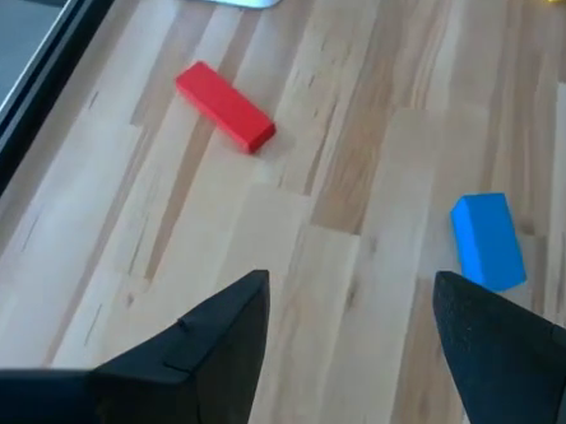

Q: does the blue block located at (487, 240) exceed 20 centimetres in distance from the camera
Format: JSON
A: {"estimate": true}
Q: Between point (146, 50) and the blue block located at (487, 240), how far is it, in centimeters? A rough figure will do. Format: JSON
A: {"estimate_cm": 33}
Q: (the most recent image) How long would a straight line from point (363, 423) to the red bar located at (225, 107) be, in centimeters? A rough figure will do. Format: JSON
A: {"estimate_cm": 25}
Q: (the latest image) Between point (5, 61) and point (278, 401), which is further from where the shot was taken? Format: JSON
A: {"estimate": "point (5, 61)"}
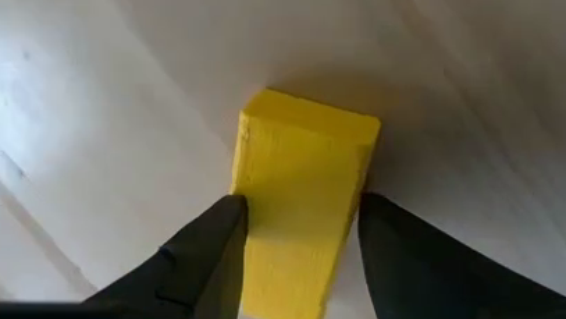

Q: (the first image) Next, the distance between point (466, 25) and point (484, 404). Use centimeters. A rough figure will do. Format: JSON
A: {"estimate_cm": 37}
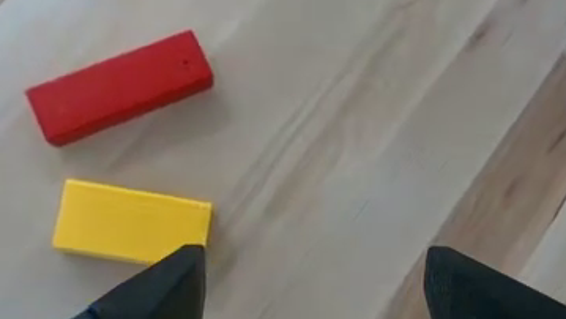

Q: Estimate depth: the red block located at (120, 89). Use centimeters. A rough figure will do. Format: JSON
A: {"estimate_cm": 22}
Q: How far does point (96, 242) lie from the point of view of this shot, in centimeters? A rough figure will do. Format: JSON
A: {"estimate_cm": 20}
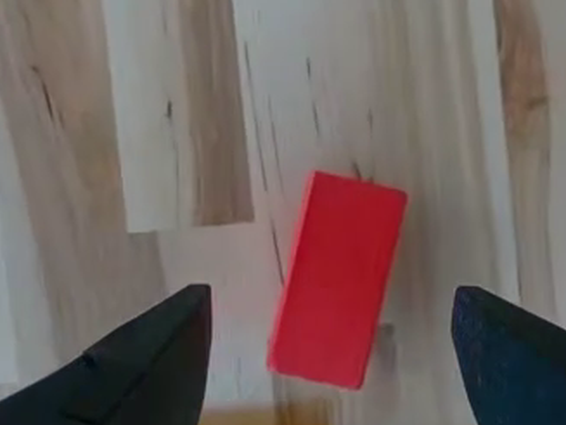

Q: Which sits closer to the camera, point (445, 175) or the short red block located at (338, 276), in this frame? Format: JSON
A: {"estimate": "short red block located at (338, 276)"}
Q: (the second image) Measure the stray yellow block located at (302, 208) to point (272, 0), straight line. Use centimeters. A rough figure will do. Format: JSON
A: {"estimate_cm": 4}
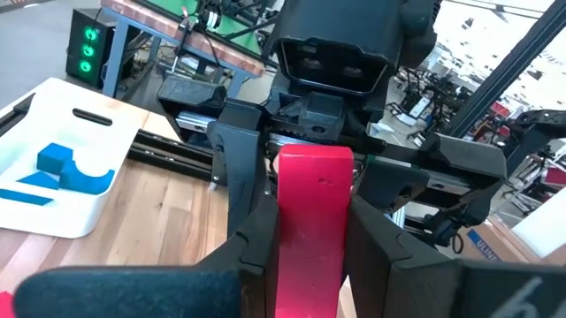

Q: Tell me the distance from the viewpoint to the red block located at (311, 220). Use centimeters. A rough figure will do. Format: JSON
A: {"estimate_cm": 10}
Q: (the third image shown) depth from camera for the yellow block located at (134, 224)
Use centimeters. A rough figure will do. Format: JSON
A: {"estimate_cm": 21}
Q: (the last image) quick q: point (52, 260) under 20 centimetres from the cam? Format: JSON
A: {"estimate": false}
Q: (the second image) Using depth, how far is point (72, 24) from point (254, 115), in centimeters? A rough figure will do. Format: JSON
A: {"estimate_cm": 5}
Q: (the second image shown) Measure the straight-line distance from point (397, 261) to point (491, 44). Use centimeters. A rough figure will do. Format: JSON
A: {"estimate_cm": 4}
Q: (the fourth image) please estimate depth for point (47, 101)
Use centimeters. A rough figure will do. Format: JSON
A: {"estimate_cm": 20}
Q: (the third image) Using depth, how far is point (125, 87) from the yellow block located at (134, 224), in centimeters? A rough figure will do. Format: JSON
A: {"estimate_cm": 6}
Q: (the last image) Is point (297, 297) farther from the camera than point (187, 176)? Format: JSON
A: {"estimate": false}
